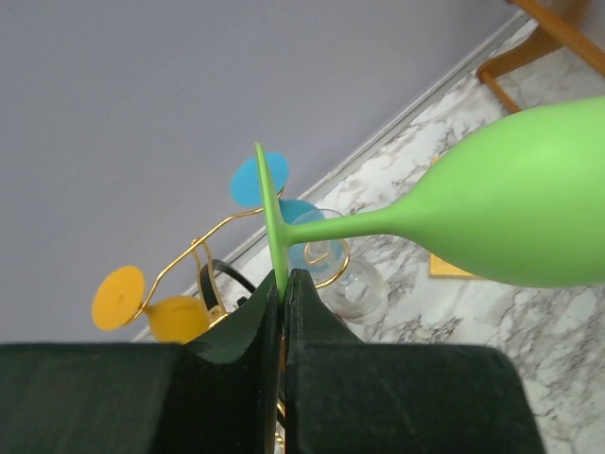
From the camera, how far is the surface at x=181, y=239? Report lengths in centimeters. 64.3 centimeters
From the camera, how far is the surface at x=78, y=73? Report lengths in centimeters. 41.4 centimeters
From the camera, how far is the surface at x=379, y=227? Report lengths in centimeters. 15.2 centimeters
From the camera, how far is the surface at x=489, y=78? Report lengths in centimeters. 65.7 centimeters
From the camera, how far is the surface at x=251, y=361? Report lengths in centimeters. 6.1 centimeters
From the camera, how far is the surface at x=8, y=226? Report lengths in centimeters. 47.3 centimeters
